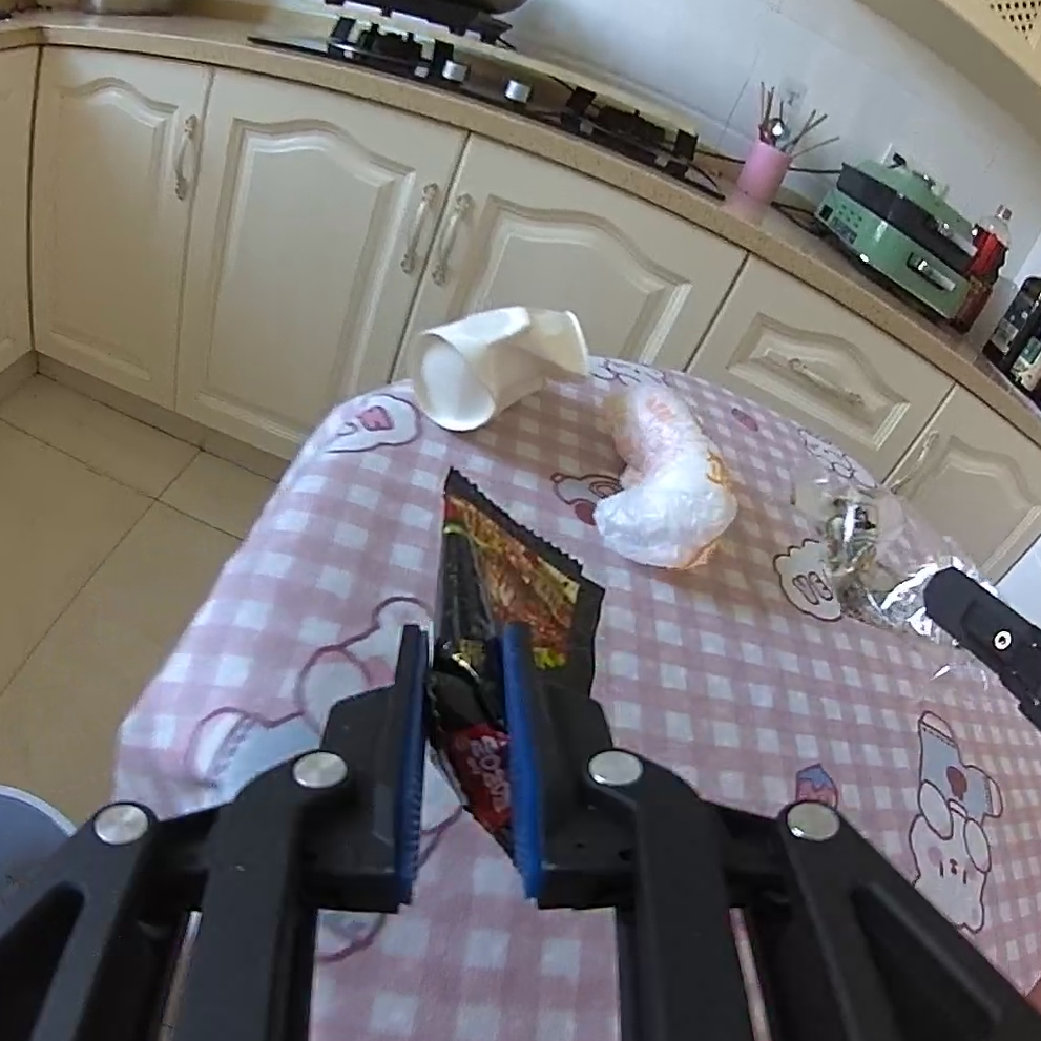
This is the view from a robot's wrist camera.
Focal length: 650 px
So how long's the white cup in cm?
It measures roughly 9.4 cm.
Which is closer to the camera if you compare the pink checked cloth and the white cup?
The pink checked cloth is closer.
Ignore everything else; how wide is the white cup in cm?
The white cup: about 4.8 cm.
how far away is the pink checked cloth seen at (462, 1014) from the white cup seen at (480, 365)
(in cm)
Estimated: 26.3 cm.
